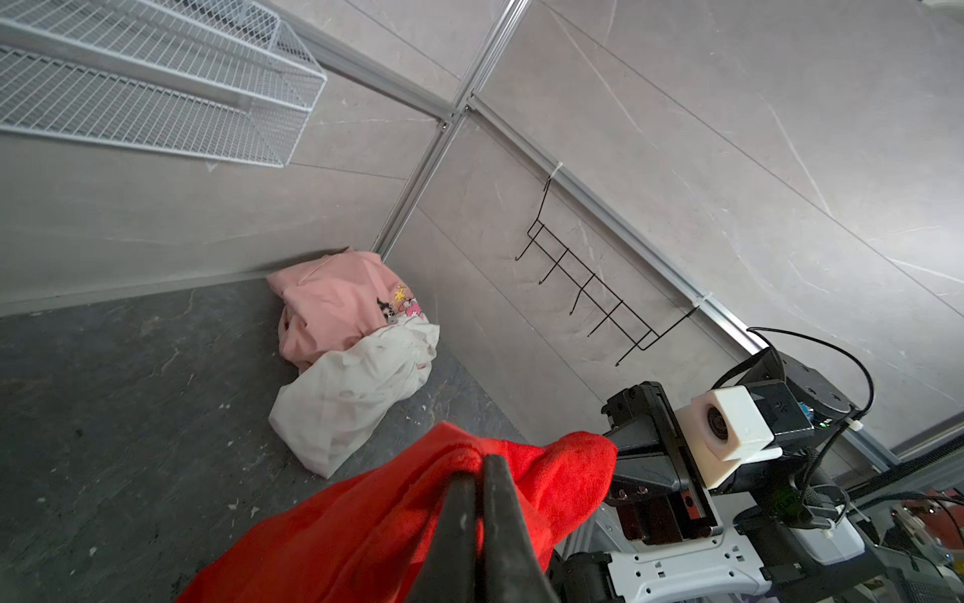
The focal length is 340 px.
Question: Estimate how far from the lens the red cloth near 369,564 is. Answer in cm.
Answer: The red cloth near 369,564 sits about 8 centimeters away.

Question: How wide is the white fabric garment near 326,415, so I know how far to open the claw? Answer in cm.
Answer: 13 centimeters or so.

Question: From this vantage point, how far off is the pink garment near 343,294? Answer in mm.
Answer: Looks like 617 millimeters.

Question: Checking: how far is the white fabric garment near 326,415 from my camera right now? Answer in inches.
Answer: About 20 inches from the camera.

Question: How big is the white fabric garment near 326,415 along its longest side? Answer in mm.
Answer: Estimated 346 millimeters.

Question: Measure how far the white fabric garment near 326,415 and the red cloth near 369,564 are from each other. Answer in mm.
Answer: That's roughly 476 millimeters.

